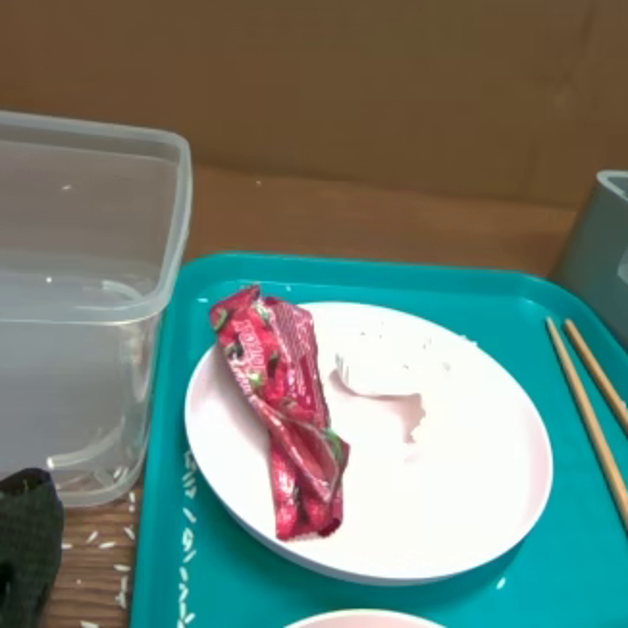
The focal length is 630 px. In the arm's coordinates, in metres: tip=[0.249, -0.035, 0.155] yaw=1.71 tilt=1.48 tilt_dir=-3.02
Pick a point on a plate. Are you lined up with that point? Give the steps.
Plate: at (444, 496)
Spot straight below the gripper: below the image
Offset right in the image ≈ 0.074 m
Offset up in the image ≈ 0.142 m
Image right, in the arm's axes = (cos(yaw), sin(yaw)) = (cos(1.71), sin(1.71)) = (-0.139, 0.990)
Image up, in the arm's axes = (-sin(yaw), cos(yaw)) = (-0.990, -0.139)
Move = offset right × image right + offset up × image up = 0.074 × (-0.139, 0.990) + 0.142 × (-0.990, -0.139) = (-0.151, 0.054) m
New position = tip + move = (0.249, -0.035) + (-0.151, 0.054) = (0.098, 0.019) m
Length of the move = √((-0.151)² + 0.054²) = 0.160 m
Lined up (within 0.02 m)? 0.160 ≥ 0.02, so no
